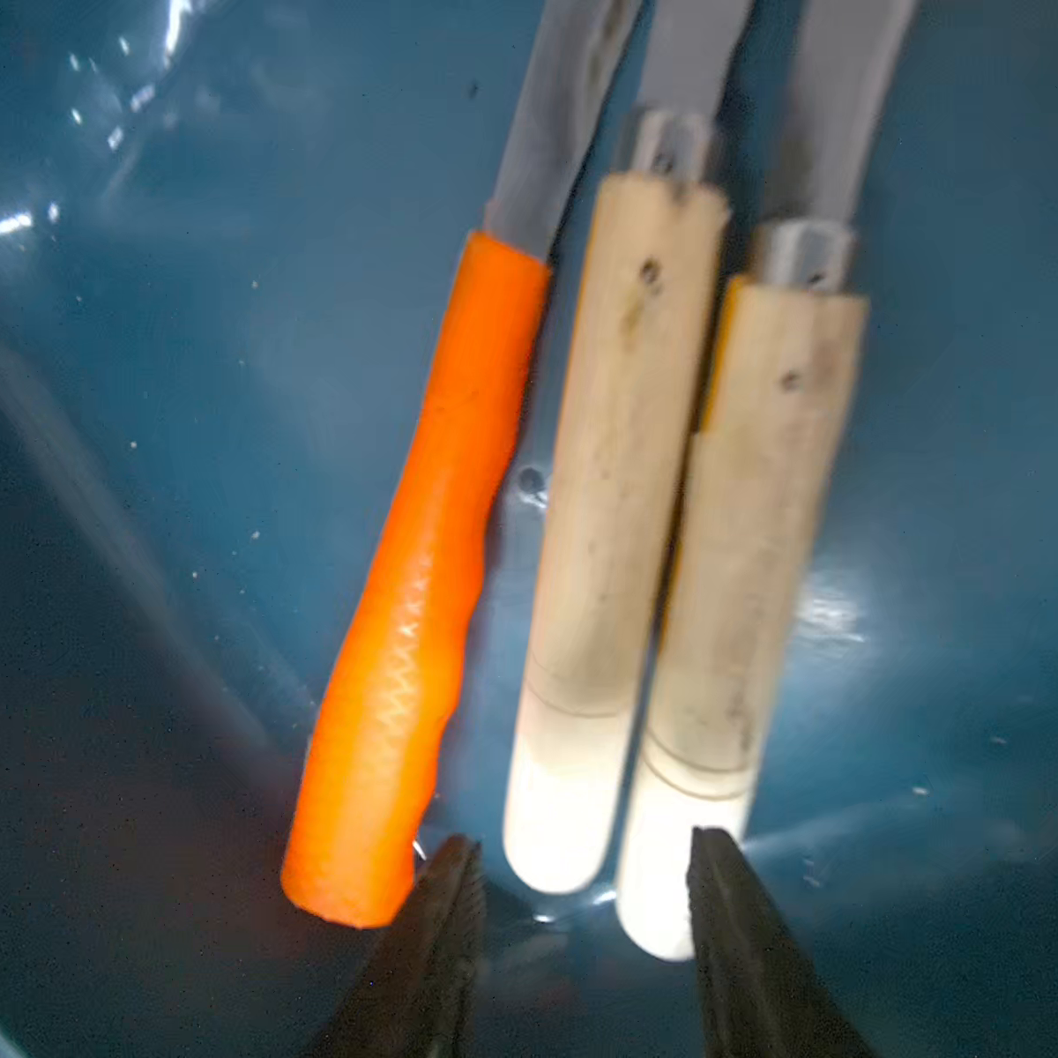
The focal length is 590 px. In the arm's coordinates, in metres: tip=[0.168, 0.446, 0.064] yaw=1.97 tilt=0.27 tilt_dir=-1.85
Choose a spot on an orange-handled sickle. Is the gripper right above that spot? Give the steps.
Orange-handled sickle: at (391, 696)
Where the gripper would land: (614, 765)
Gap right in the picture ≈ -0.045 m
Gap up in the picture ≈ 0.011 m
Picture right, in the arm's axes = (cos(yaw), sin(yaw)) = (cos(1.97), sin(1.97)) = (-0.389, 0.921)
Picture up, in the arm's axes = (-sin(yaw), cos(yaw)) = (-0.921, -0.389)
Move = gap right × picture right + gap up × picture up = -0.045 × (-0.389, 0.921) + 0.011 × (-0.921, -0.389) = (0.007, -0.046) m
Goal = tip + move = (0.168, 0.446) + (0.007, -0.046) = (0.175, 0.400) m
Length of the move = √(0.007² + (-0.046)²) = 0.047 m
Lined up (within 0.02 m)? 0.047 ≥ 0.02, so no
